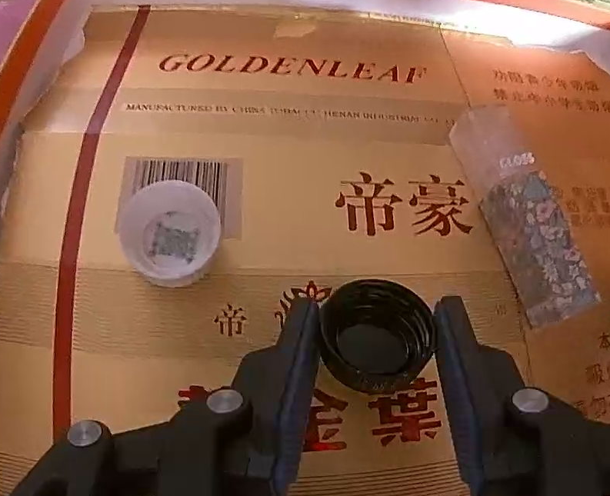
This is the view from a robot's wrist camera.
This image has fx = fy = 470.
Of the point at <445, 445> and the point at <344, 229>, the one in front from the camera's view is the point at <445, 445>.
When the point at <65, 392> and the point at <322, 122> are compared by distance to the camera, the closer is the point at <65, 392>.
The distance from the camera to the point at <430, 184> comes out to 163 mm.
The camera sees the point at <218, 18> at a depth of 197 mm.
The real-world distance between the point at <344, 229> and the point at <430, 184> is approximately 37 mm.
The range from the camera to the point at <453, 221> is 158 mm.
